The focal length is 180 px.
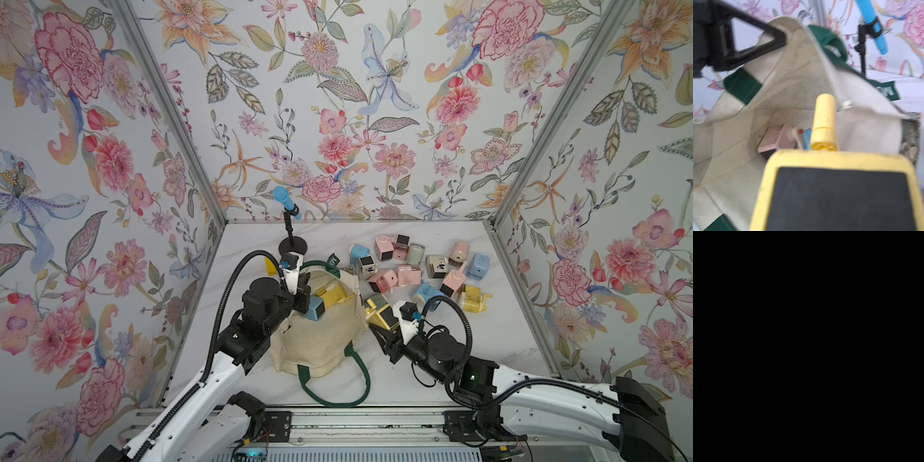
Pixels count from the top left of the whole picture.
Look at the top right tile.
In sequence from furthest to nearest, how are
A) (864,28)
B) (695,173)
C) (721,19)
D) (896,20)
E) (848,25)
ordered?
(848,25)
(896,20)
(864,28)
(695,173)
(721,19)

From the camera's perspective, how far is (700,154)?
0.968 feet

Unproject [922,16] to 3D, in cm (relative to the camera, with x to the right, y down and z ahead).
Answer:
(34.5, -27.8, 52.4)

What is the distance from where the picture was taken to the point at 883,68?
709 mm

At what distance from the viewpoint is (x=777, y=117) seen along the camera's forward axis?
1.388ft

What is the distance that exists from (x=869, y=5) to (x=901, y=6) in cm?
21.0

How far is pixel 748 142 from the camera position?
1.226 feet

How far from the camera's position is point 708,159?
0.309 meters

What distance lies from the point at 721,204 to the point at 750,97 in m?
0.175

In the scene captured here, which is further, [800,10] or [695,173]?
[800,10]

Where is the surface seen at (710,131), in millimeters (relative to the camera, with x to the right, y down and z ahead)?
(-141, 22, 290)

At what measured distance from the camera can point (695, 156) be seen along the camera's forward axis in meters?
0.290

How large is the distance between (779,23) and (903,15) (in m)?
0.524

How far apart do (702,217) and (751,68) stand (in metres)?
0.217

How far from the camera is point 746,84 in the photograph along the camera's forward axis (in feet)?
0.783

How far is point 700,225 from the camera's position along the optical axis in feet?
0.924

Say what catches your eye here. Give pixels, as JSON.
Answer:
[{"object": "yellow sharpener", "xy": [838, 220]}, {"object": "crank", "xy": [823, 117]}]

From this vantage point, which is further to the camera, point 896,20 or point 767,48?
point 896,20
